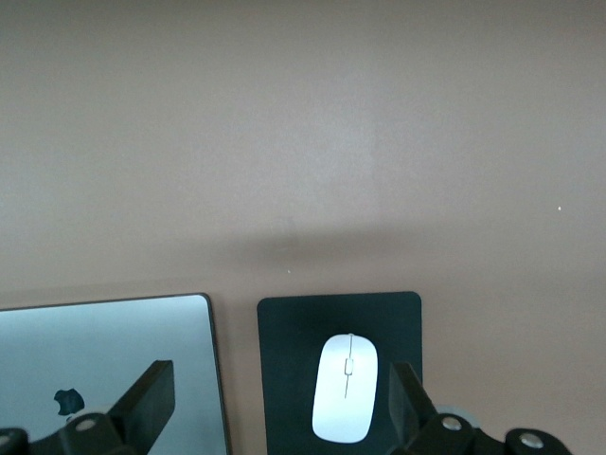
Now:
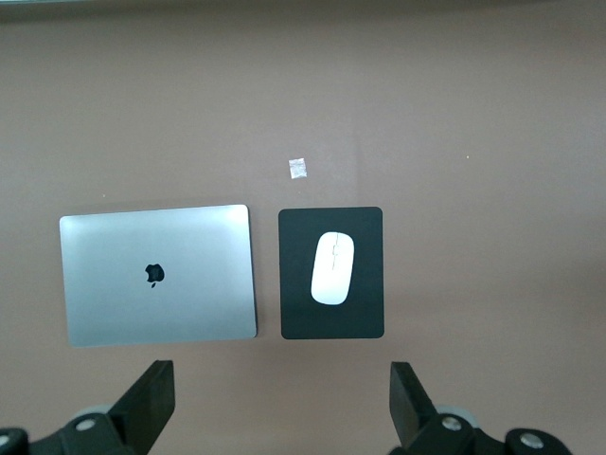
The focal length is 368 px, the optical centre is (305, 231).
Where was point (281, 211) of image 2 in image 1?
[262, 301]
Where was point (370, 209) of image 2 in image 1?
[402, 295]
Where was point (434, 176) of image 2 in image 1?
[505, 242]
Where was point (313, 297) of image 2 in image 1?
[316, 433]
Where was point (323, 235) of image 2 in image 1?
[329, 340]
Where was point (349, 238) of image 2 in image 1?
[370, 345]
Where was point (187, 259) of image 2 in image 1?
[119, 380]
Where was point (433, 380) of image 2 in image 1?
out of view
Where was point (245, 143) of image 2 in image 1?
[201, 196]
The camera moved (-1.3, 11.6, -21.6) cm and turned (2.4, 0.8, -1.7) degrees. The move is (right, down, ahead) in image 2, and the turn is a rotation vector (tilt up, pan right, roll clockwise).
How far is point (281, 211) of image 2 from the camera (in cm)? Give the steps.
In image 1: (262, 301)
Lens distortion: small
With the camera's turn undone = (262, 301) rotated by (-2.4, -0.8, 1.7) degrees = (254, 316)
Disparity in y = 316 - 211 = 105 px
Pixels from centre = 316 - 231 = 85 px
Depth = (focal length * move down - pixels from centre * move ahead) / disparity = (368 * 11.6 - 85 * (-21.6)) / 105 = (4268.8 - (-1836)) / 105 = 6104.8 / 105 = 58.1 cm
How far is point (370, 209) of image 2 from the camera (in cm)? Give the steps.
In image 1: (402, 295)
Lens distortion: small
With the camera's turn undone = (402, 295) rotated by (-2.4, -0.8, 1.7) degrees = (395, 314)
Disparity in y = 314 - 209 = 105 px
Pixels from centre = 314 - 231 = 83 px
Depth = (focal length * move down - pixels from centre * move ahead) / disparity = (368 * 11.6 - 83 * (-21.6)) / 105 = (4268.8 - (-1792.8)) / 105 = 6061.6 / 105 = 57.7 cm
